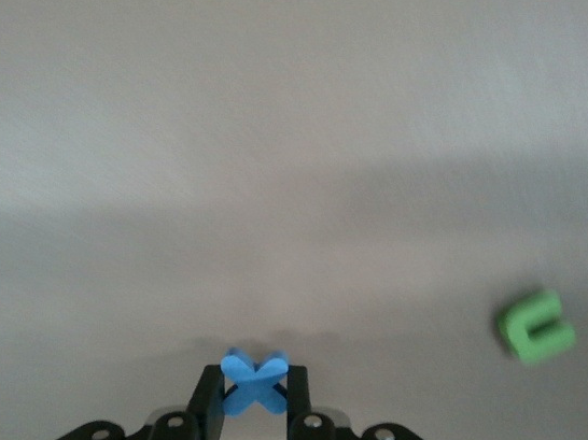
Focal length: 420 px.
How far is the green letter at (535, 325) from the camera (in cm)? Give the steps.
Real span ≈ 2.8 cm
Edge pixels: (499, 342), (562, 314)
Span in pixels = sqrt((562 - 499)^2 + (342 - 314)^2) = 69 px
Distance from the camera = focal length * real span / span in pixels = 420 * 2.8 / 69 = 17.0 cm
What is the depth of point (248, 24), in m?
0.16
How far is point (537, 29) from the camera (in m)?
0.15
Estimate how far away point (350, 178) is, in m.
0.17
